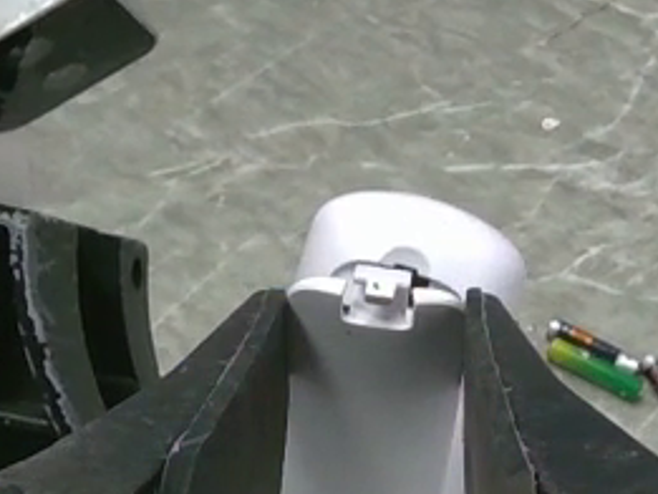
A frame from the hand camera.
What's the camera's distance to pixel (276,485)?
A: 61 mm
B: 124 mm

B

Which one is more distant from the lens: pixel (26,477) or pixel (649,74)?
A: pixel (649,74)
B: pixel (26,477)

A

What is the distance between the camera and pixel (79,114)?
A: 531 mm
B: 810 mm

A

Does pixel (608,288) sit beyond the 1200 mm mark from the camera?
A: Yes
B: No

B

